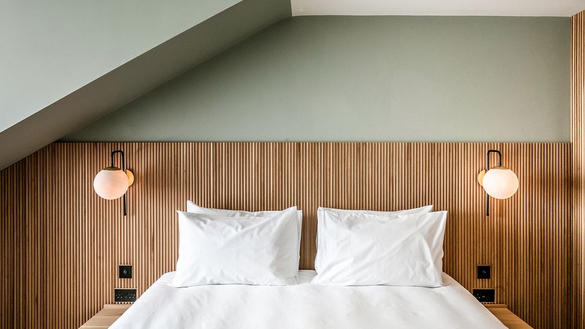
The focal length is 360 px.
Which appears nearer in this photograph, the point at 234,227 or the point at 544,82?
the point at 234,227

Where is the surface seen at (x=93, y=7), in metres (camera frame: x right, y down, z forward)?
(-1.01, -0.79, 1.79)

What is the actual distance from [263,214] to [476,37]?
192 cm

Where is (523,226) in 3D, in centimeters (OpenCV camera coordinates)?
(160, 43, 252)

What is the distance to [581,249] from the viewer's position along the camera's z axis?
245 cm

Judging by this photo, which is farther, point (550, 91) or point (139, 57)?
point (550, 91)

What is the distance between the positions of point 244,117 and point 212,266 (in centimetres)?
102

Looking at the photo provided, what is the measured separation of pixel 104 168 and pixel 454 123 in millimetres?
2367

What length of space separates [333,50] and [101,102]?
1.55 metres

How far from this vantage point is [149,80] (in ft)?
7.38

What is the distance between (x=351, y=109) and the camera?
250 cm

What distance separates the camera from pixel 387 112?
2505 millimetres

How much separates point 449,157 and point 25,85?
2.55 m

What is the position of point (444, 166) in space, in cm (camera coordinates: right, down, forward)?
(105, 2, 248)

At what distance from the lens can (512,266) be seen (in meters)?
2.51

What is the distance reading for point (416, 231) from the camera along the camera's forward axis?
7.02ft

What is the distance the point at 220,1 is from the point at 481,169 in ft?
6.57

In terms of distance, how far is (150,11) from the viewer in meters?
1.82

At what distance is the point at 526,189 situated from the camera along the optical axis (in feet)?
8.25

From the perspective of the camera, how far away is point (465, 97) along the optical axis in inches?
99.1

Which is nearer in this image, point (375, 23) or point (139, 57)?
point (139, 57)
